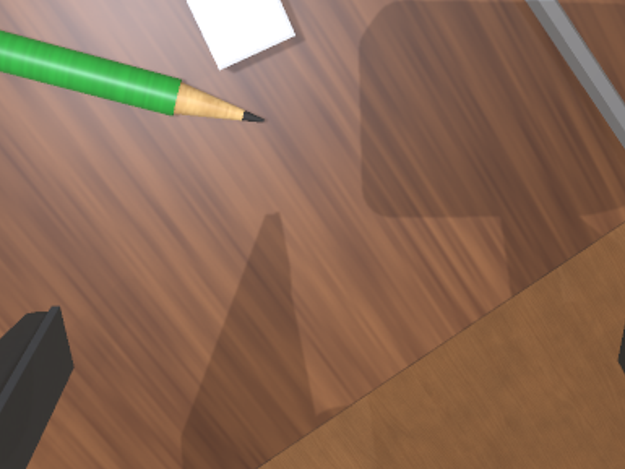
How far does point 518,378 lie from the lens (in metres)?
1.14

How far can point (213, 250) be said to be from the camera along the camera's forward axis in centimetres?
30.0

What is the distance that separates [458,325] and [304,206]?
0.284 feet

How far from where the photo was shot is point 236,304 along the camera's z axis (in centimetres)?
30.7

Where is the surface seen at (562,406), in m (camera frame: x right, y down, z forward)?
(0.390, 0.268, 1.164)

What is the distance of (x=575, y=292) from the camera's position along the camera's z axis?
3.650ft

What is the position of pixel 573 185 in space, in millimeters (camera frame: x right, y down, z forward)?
(110, -21, 312)

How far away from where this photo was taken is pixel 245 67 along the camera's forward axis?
0.28 meters

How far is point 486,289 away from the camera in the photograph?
32.0cm

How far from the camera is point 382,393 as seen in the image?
111.7 centimetres

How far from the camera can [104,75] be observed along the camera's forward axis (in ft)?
0.86
